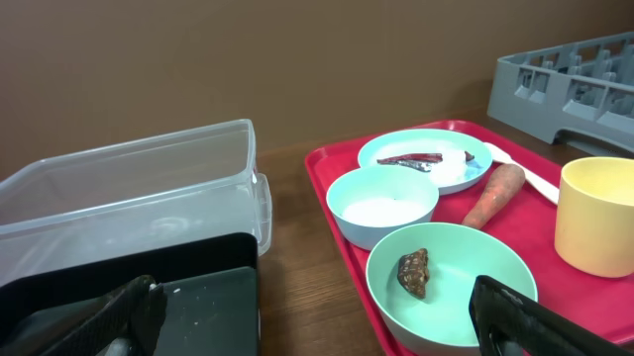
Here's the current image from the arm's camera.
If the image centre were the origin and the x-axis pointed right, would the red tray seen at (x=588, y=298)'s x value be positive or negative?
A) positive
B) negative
A) positive
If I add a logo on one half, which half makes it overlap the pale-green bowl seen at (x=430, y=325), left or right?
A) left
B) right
B) right
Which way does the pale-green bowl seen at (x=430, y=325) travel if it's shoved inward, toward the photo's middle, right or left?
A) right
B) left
B) left
